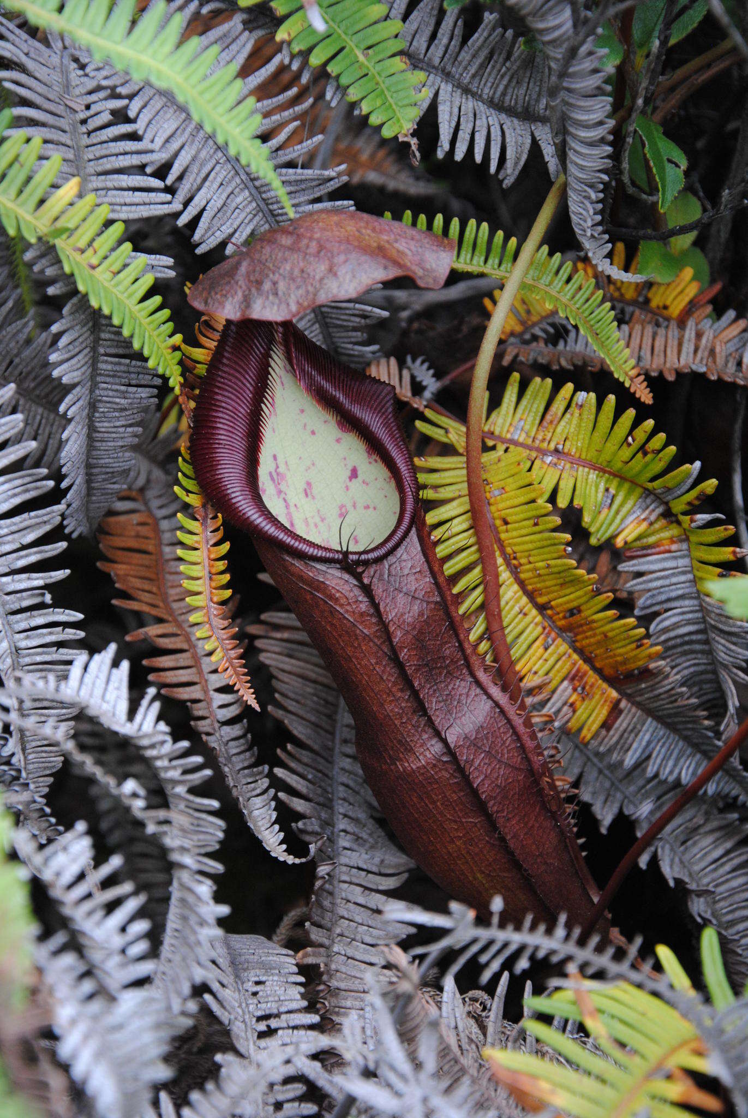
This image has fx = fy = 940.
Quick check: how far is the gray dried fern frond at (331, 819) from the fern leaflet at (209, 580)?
7.2 cm.
